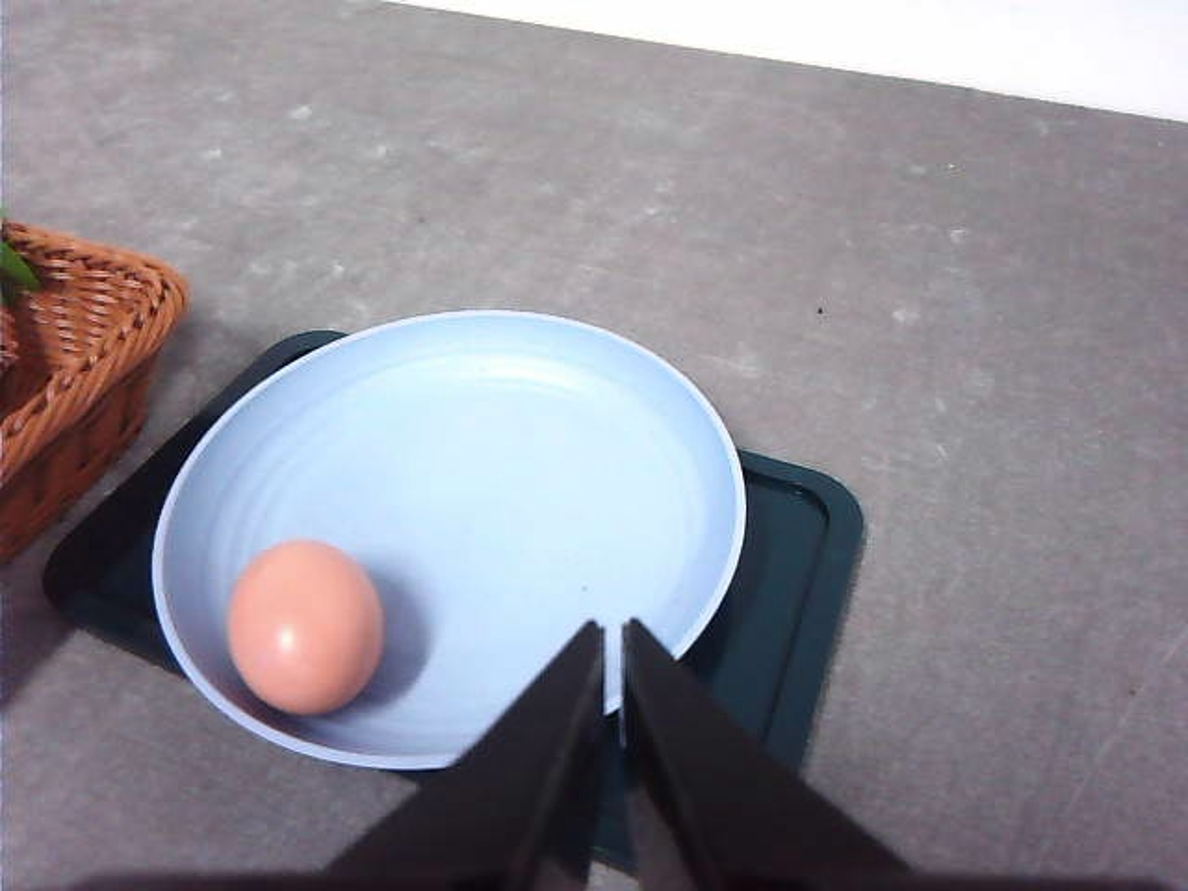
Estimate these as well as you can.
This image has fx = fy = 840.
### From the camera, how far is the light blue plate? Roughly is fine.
0.32 meters.

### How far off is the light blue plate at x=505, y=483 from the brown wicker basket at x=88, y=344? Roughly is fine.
0.19 meters.

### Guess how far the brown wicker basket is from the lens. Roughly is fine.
0.36 meters.

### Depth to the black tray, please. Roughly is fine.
0.28 meters.

